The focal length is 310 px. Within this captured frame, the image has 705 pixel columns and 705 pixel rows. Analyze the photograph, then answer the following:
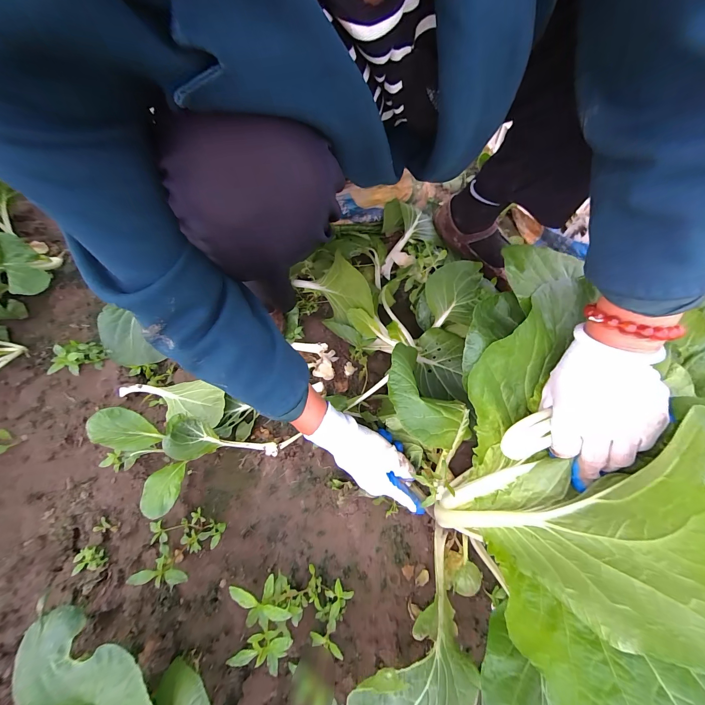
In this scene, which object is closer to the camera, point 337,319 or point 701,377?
point 701,377

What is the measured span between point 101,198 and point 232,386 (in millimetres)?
179

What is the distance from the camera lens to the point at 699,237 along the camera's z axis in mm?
212

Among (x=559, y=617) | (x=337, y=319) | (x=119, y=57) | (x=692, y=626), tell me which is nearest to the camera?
(x=119, y=57)

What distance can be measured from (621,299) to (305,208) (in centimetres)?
26.7

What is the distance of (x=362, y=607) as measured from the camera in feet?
1.307

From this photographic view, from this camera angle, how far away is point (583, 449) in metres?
0.292

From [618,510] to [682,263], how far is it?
0.655ft

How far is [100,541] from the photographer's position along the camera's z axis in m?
0.424

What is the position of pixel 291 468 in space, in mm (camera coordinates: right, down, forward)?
(-90, 172, 457)

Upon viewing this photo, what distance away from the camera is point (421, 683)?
28.8 cm

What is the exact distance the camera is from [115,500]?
441 mm

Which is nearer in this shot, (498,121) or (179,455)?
(498,121)

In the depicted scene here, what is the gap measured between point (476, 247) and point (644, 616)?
0.502m

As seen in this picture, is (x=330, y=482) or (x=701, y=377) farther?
(x=330, y=482)

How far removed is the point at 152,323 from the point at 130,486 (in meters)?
0.334

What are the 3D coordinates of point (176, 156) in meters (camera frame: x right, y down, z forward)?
(-0.098, -0.109, 0.171)

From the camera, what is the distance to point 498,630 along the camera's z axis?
0.926ft

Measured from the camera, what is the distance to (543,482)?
31.9cm

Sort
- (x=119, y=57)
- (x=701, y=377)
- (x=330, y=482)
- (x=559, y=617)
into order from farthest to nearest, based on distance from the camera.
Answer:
(x=330, y=482), (x=701, y=377), (x=559, y=617), (x=119, y=57)

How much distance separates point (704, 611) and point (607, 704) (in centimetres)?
9.2

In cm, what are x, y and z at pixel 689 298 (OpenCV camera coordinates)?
(25.8, -4.1, 23.5)

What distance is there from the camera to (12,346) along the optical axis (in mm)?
535
